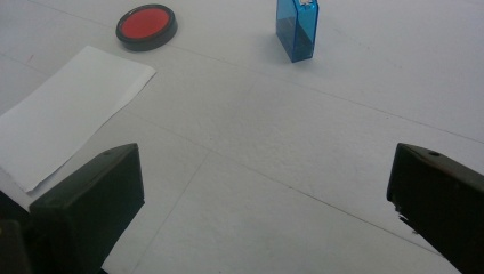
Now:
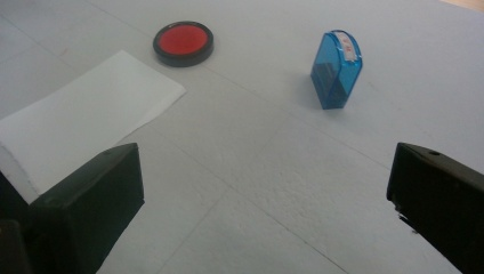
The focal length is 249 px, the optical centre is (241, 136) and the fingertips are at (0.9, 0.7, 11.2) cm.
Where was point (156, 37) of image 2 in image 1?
[118, 25]
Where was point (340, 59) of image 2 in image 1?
[295, 4]
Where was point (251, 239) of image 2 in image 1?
[237, 194]
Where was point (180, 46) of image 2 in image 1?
[143, 30]
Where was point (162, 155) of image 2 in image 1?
[141, 134]
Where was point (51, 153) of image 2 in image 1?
[33, 153]
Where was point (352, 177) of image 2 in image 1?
[328, 120]
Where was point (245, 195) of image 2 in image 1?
[226, 155]
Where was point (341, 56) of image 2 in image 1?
[296, 2]
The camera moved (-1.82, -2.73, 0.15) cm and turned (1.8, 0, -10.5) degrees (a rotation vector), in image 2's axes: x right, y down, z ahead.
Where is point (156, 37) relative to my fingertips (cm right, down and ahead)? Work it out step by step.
Match in image 1: (118, 25)
Lens distortion: small
Corrected for the turn = (118, 25) rotated by (-1.8, 0, 10.5) degrees = (141, 14)
Disparity in y = 14 - 37 = -23 px
Pixels from centre = 14 - 136 = -122 px
Depth = (focal length × move down - pixels from centre × move ahead) / disparity = (249 × (-2.73) - (-122) × 0.15) / (-23) = (-679.77 - (-18.3)) / (-23) = -661.47 / (-23) = 28.8 cm
Right of the camera ≈ -9.8 cm
Down from the camera ≈ -11.6 cm
Offset = (right, down, depth) - fingertips = (-9.8, -11.6, 28.8) - (0.9, 0.7, 11.2) = (-10.7, -12.3, 17.6) cm
Between the fingers? no
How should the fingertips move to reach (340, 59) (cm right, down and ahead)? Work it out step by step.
Match in image 1: (295, 4)
Lens distortion: small
Corrected for the turn = (295, 4) rotated by (-1.8, 0, 10.5) degrees = (316, 26)
Disparity in y = 26 - 59 = -33 px
Pixels from centre = 26 - 136 = -110 px
Depth = (focal length × move down - pixels from centre × move ahead) / disparity = (249 × (-2.73) - (-110) × 0.15) / (-33) = (-679.77 - (-16.5)) / (-33) = -663.27 / (-33) = 20.1 cm
Right of the camera = (x - centre x) × depth / focal length = (340 - 241) × 20.1 / 249 = 8.0 cm
Down from the camera = (y - centre y) × depth / focal length = (59 - 136) × 20.1 / 249 = -6.2 cm
Offset = (right, down, depth) - fingertips = (8.0, -6.2, 20.1) - (0.9, 0.7, 11.2) = (7.1, -6.9, 8.9) cm
Between the fingers? no
